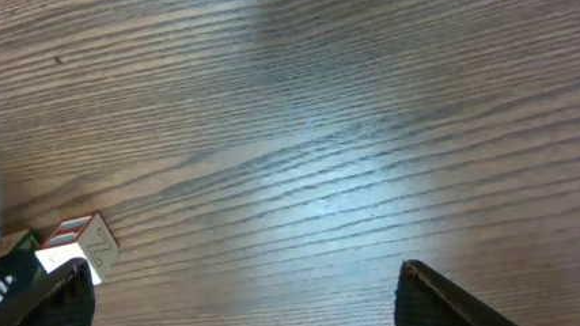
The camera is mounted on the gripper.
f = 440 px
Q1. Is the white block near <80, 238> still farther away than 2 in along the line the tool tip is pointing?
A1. yes

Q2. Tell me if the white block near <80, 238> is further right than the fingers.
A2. no

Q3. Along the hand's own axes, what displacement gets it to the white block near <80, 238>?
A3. left 3.6 in; down 3.6 in; forward 4.9 in

